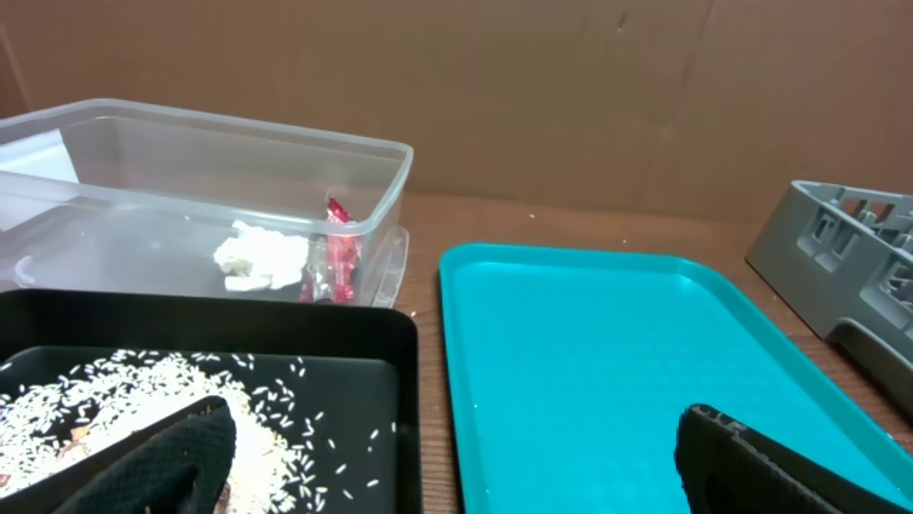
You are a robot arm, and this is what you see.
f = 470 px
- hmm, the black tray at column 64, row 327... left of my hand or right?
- It's left for the black tray at column 64, row 327.
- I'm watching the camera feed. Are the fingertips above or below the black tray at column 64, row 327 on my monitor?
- The fingertips appear below the black tray at column 64, row 327 in the photo.
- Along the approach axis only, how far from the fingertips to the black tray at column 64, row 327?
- It's 17.8 cm.
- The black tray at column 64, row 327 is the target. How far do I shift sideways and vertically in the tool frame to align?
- It's 25.6 cm to the left and 10.1 cm down.
